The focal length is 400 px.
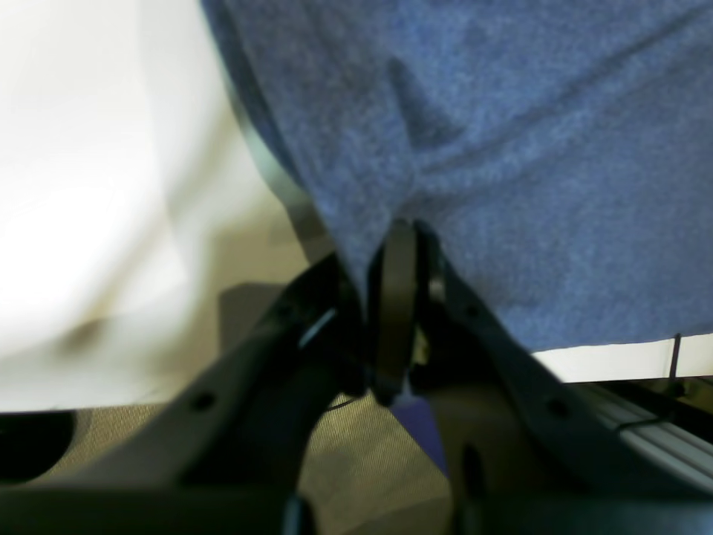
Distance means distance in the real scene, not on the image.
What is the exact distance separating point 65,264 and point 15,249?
11 millimetres

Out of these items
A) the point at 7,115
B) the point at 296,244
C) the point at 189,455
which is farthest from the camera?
the point at 296,244

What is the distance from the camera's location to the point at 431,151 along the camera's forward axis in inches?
5.15

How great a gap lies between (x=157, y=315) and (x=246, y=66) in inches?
2.93

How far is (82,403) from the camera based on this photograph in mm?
124

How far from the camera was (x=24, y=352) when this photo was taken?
0.113 meters

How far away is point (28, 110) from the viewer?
9.7 cm

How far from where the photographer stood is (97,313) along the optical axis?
0.117 m

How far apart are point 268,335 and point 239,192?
5.7 centimetres

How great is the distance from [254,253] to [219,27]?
0.062m

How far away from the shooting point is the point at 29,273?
0.353 feet

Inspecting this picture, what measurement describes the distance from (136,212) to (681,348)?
1.011 ft

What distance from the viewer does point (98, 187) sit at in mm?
108

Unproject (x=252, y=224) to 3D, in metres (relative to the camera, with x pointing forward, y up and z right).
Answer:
(0.127, 0.013, -0.031)

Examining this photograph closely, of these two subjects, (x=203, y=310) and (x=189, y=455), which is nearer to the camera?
(x=189, y=455)

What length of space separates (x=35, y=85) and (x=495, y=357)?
0.115 meters

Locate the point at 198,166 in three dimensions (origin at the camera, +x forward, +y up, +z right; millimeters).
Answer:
(116, 28, -43)

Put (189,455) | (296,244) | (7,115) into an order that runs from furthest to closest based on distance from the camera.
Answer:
(296,244) > (7,115) > (189,455)

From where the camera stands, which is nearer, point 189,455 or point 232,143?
point 189,455

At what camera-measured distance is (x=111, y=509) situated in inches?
1.61

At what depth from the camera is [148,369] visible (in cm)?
12.8

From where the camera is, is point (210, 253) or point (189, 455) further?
point (210, 253)

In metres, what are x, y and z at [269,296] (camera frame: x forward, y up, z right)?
(0.137, -0.010, -0.028)
